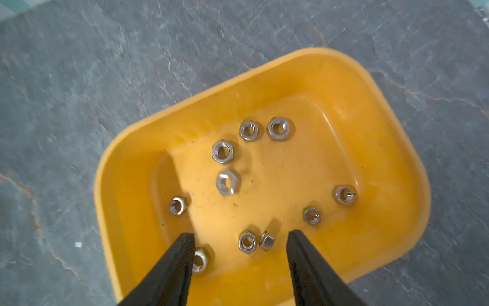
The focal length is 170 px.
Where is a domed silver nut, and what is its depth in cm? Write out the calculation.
Position in the image: (223, 154)
Endpoints: (222, 140), (223, 164)
Size in the image = sqrt((223 - 222)^2 + (164 - 140)^2) = 24 px
Actual size ≈ 2.6 cm
Depth = focal length * actual size / size in the image = 170 * 2.6 / 24 = 18.4 cm
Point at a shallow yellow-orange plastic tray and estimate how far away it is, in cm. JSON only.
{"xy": [347, 144], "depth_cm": 19.0}
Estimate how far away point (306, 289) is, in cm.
7.7
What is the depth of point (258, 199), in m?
0.194
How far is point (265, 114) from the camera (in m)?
0.209
